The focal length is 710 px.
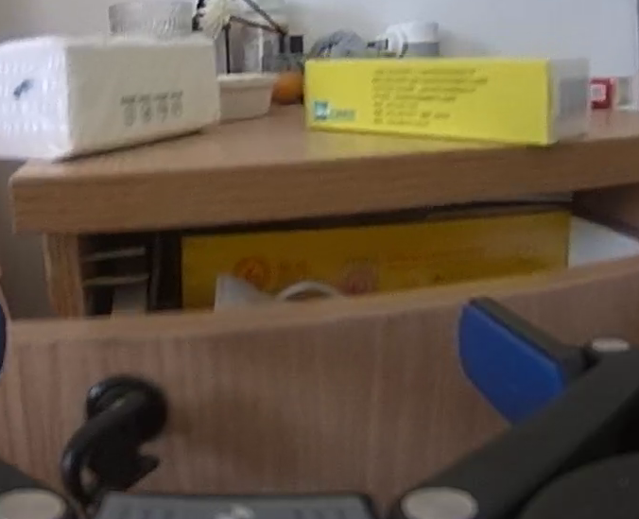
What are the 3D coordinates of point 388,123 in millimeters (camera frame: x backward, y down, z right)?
(-371, -72, 38)

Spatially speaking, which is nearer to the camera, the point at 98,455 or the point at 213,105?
the point at 98,455

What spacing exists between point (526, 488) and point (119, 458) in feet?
0.41

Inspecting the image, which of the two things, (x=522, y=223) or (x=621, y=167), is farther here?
(x=522, y=223)

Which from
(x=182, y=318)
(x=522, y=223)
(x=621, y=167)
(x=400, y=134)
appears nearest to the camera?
(x=182, y=318)

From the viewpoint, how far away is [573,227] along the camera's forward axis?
472 mm

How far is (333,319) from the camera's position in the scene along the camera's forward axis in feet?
0.64

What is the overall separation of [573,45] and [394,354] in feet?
2.42

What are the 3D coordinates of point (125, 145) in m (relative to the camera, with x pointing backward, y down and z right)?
(-0.340, -0.057, -0.098)

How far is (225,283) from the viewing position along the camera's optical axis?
1.039 feet

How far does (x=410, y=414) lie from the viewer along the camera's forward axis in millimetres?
210

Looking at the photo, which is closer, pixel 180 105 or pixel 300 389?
pixel 300 389

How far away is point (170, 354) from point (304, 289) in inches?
8.65

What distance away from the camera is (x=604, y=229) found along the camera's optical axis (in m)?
0.44

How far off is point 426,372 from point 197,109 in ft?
0.80

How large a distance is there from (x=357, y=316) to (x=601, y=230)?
0.31m

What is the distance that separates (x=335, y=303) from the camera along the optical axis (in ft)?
0.67

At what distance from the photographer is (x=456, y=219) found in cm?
43.8

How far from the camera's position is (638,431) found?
0.09 meters

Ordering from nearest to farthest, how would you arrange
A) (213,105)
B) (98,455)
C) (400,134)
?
(98,455) < (400,134) < (213,105)

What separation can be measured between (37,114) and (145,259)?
0.09 metres

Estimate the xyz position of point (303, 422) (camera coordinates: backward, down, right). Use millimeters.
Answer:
(-202, 48, -4)

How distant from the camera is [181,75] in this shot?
1.237 ft
